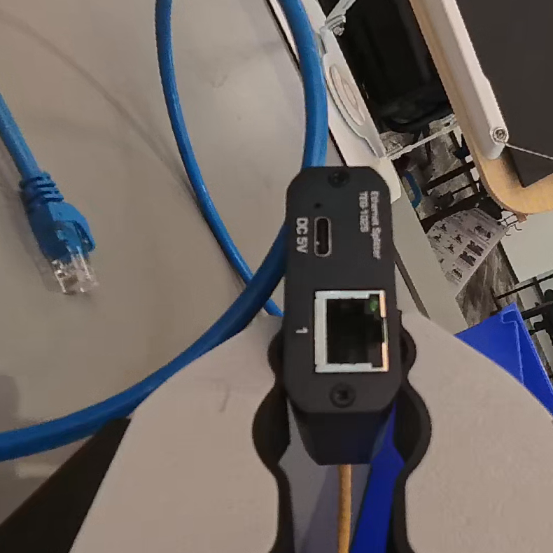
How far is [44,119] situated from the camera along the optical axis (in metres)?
0.24

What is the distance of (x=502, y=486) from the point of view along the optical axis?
74 millimetres

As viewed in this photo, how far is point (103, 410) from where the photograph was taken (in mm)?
119

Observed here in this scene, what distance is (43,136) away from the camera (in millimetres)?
230

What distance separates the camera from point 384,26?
1767mm

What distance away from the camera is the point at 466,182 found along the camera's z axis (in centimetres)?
486.1

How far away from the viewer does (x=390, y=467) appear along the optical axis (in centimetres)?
30.5

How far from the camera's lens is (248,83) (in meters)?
0.42

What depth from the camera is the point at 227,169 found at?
339 millimetres
